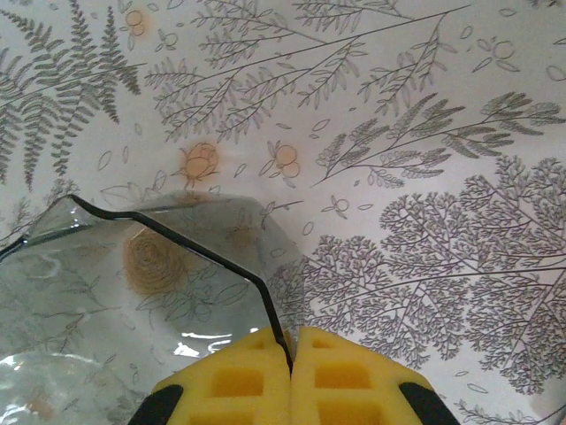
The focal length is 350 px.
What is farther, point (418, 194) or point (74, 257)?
point (74, 257)

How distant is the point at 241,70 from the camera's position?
17.2 centimetres

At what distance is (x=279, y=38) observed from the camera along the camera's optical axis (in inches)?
6.60

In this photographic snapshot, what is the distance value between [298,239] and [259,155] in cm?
4.6

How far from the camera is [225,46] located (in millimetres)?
173

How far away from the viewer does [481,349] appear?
159mm

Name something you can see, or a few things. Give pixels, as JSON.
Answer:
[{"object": "smoky grey see-through dripper", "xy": [133, 292]}]

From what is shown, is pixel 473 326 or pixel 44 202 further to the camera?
pixel 44 202

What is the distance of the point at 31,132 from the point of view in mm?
194

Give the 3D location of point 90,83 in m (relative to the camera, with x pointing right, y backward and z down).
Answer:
(-0.106, -0.187, -0.070)

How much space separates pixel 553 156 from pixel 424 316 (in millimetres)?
91

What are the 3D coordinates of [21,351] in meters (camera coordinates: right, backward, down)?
(-0.157, -0.204, 0.083)

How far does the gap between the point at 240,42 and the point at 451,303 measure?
0.531 ft

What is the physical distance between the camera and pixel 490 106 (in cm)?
15.3

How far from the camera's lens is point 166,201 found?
183mm

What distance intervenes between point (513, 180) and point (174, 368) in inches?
7.63

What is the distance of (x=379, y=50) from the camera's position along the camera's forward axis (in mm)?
160
